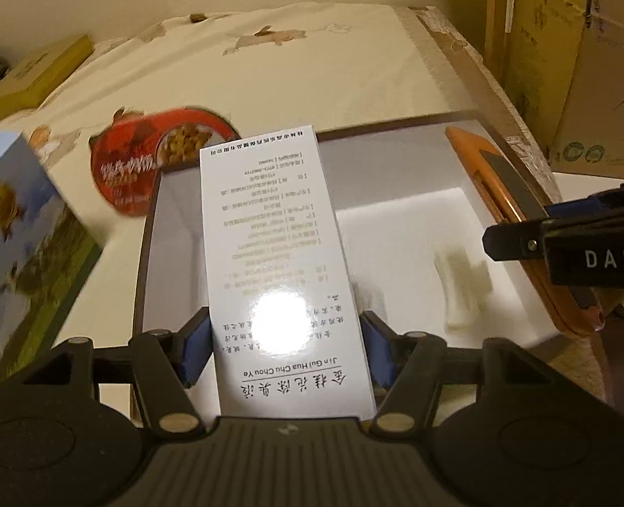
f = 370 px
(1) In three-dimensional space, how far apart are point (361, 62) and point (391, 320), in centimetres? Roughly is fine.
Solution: 53 centimetres
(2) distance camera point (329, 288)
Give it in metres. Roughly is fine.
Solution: 0.14 metres
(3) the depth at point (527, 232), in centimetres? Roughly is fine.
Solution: 14 centimetres
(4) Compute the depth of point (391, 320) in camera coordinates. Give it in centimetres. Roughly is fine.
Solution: 35 centimetres
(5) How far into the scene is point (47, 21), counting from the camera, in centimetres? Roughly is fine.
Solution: 83 centimetres
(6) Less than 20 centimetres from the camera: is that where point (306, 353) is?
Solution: yes
